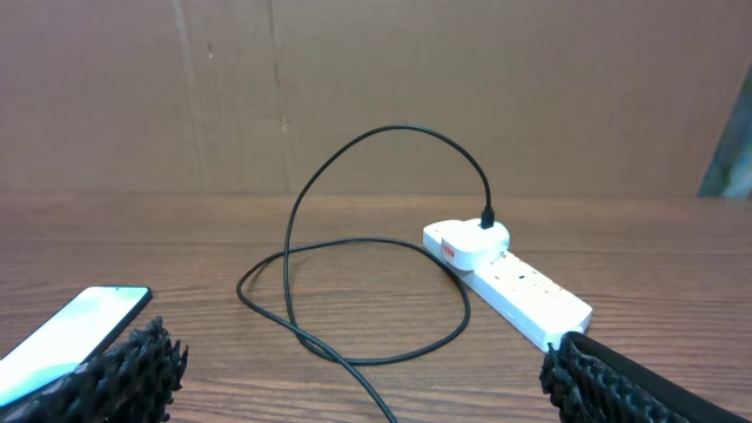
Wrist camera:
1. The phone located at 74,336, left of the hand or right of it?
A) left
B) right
A
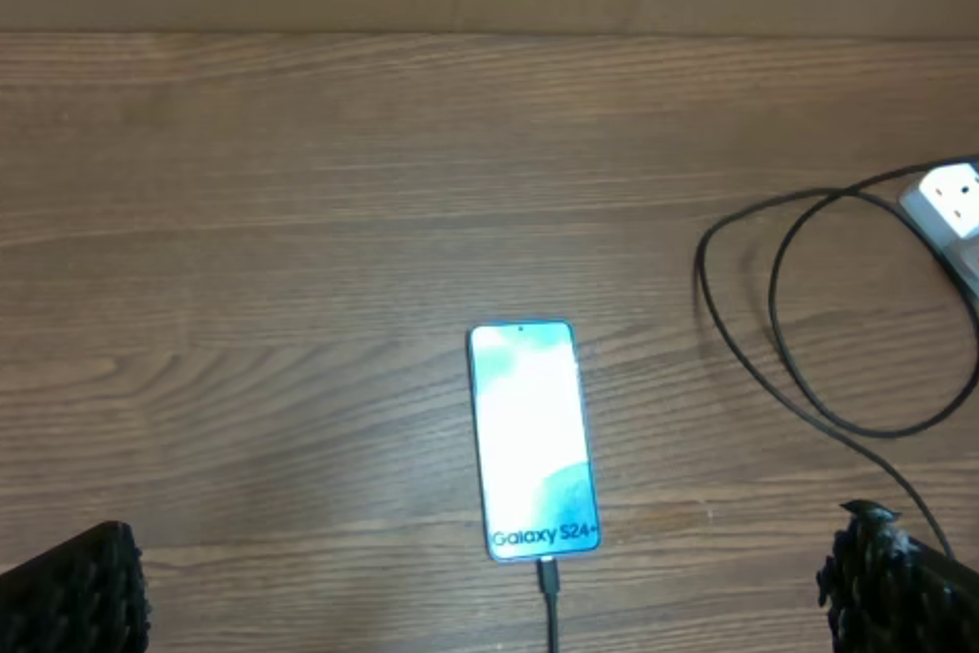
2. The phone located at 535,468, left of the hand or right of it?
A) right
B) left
A
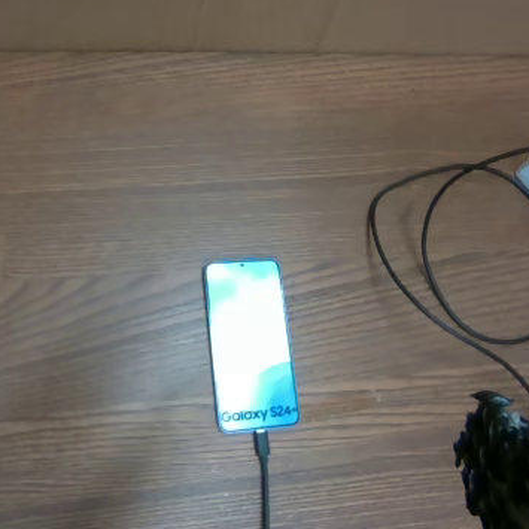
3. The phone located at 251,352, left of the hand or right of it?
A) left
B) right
B
